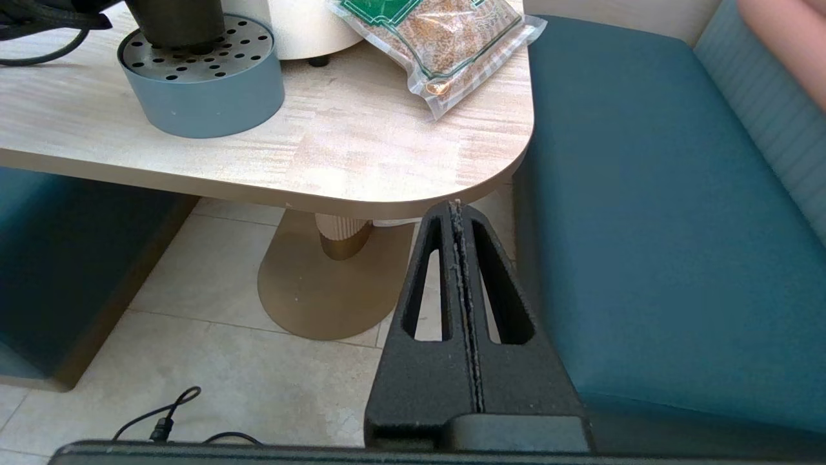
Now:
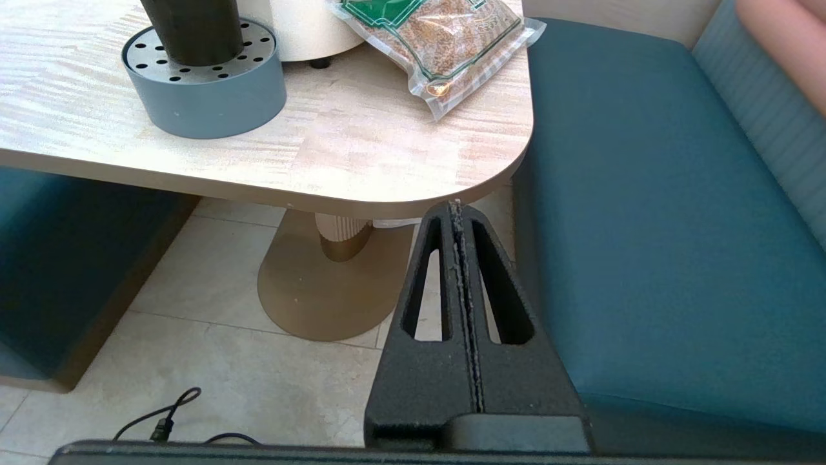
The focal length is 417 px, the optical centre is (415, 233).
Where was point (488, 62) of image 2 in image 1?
[489, 60]
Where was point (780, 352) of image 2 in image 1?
[782, 352]
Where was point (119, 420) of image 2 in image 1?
[118, 419]
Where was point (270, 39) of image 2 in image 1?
[267, 37]
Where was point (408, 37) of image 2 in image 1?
[407, 35]
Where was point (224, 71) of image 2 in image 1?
[222, 69]
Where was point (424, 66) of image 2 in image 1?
[424, 64]
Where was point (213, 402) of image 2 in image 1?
[213, 400]
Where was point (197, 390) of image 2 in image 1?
[197, 389]
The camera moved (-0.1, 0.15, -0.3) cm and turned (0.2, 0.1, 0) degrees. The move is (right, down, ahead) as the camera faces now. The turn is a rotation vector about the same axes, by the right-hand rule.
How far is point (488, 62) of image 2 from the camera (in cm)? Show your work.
Same point in image 1: (489, 60)
Lens distortion: small
Corrected for the turn = (489, 60) rotated by (-0.2, -0.1, 0) degrees = (488, 62)
Parallax in x = 488 − 488 = 0 px, too small to triangulate
Depth by eye ≈ 38.9 cm
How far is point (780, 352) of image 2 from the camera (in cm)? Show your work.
Same point in image 1: (782, 352)
Lens distortion: small
Corrected for the turn = (782, 352) rotated by (-0.2, -0.1, 0) degrees = (781, 353)
Parallax in x = 781 − 780 = 1 px, too small to triangulate
Depth by eye ≈ 52.5 cm
